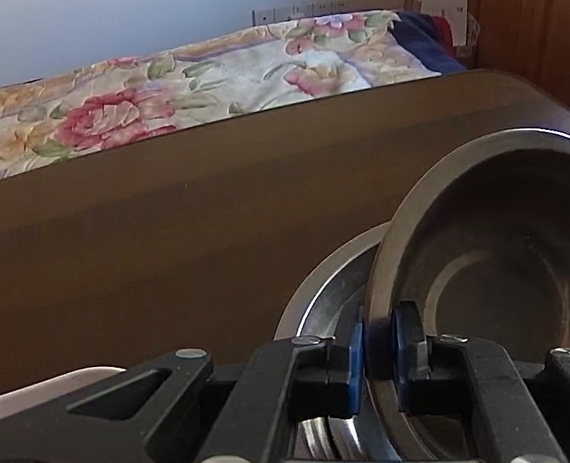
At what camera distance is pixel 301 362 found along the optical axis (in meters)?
0.103

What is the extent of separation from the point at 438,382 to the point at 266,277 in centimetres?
20.1

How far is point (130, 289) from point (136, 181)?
0.107 metres

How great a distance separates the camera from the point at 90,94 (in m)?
1.132

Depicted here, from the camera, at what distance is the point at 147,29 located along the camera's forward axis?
1892 millimetres

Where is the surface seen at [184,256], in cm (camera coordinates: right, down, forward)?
(-6.0, 1.5, 31.0)

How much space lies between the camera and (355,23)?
4.248 ft

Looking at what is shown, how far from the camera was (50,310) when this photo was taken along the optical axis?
0.285 meters

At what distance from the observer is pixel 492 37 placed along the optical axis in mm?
1709

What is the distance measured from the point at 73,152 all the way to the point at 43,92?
365 millimetres

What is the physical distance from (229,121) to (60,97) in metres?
0.895

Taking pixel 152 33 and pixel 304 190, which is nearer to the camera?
pixel 304 190

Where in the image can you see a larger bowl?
(323, 305)

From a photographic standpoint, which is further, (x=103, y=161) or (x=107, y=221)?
(x=103, y=161)

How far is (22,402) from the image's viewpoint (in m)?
0.200

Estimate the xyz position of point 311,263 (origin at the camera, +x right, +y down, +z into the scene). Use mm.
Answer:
(15, 18, 298)

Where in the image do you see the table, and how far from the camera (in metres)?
(97, 234), 0.333 metres

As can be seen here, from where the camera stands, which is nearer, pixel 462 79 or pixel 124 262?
pixel 124 262

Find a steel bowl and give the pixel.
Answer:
[521, 262]

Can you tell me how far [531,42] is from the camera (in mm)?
1513
